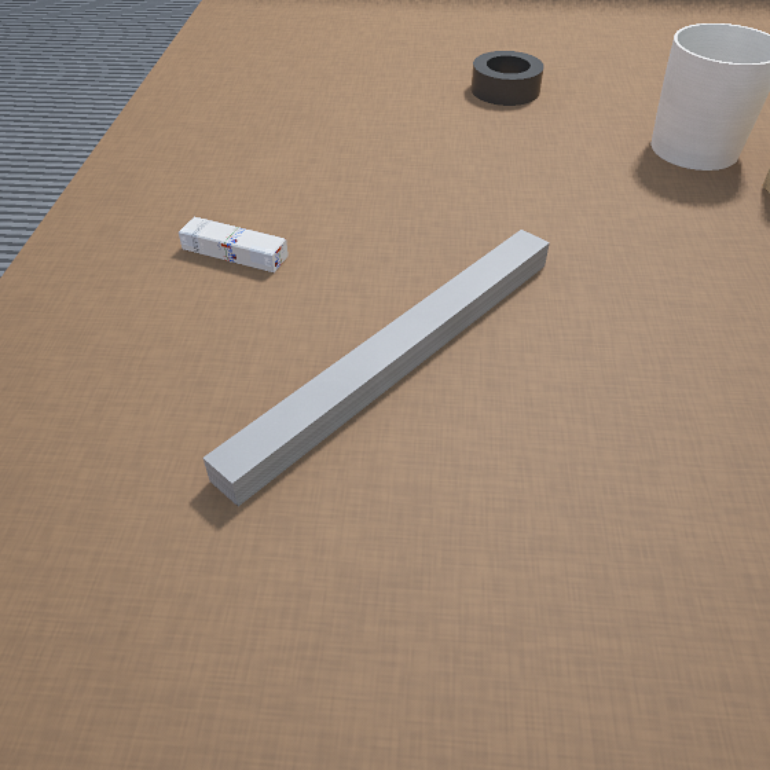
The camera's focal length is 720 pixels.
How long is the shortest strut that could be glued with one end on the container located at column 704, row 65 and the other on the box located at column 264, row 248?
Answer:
Around 25.5 centimeters
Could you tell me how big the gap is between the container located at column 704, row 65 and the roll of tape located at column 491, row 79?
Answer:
Around 9.0 centimeters
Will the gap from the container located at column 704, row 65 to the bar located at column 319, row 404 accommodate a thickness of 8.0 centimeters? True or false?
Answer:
True
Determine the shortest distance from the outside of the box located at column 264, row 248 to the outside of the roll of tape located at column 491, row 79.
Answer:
Around 22.7 centimeters
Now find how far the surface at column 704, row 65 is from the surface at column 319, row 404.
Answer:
Around 30.8 centimeters
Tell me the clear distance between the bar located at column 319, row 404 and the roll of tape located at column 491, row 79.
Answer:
Around 18.0 centimeters
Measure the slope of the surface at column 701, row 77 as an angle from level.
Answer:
Around 88 deg
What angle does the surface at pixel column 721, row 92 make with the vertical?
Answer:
Around 2 deg
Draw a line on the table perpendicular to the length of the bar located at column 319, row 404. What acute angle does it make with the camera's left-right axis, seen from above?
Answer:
Around 43 deg
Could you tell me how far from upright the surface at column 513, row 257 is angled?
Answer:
Around 89 deg
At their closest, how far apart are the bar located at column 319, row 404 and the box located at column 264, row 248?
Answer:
Around 8.4 centimeters
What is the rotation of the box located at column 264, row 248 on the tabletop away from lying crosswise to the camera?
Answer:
Around 22 deg
